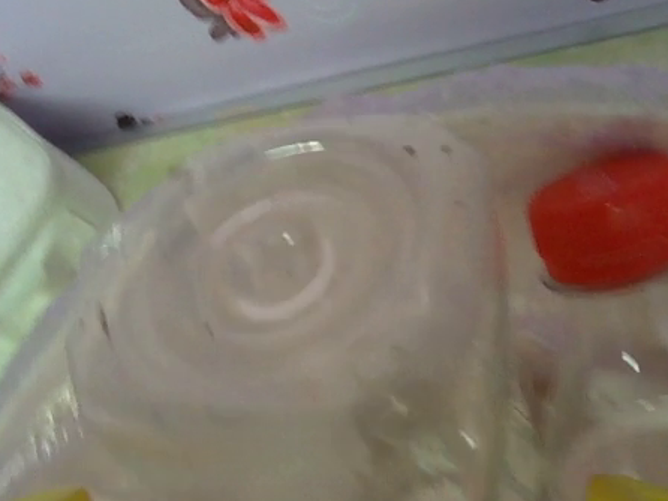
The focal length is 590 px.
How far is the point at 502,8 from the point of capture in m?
0.493

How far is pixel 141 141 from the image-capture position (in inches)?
24.65

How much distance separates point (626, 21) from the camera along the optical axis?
477 millimetres

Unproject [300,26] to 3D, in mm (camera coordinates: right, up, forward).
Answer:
(-30, 197, 523)

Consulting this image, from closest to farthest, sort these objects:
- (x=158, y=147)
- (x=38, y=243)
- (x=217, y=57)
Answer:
(x=38, y=243), (x=217, y=57), (x=158, y=147)

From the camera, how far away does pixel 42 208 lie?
0.504m

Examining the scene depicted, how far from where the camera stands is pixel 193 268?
0.502 ft

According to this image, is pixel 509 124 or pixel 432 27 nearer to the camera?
pixel 509 124

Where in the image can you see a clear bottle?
(292,343)

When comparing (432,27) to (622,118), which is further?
(432,27)

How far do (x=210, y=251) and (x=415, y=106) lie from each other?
63 mm

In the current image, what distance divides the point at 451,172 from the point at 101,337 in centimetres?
9.8

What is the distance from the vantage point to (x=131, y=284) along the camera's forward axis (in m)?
0.149

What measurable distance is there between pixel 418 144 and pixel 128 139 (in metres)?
0.570

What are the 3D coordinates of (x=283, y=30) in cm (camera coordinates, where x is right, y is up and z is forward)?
(-4.5, 19.6, 53.0)

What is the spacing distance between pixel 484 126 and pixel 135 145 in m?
0.553

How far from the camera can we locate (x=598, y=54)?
0.465 m

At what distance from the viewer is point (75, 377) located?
0.149 metres
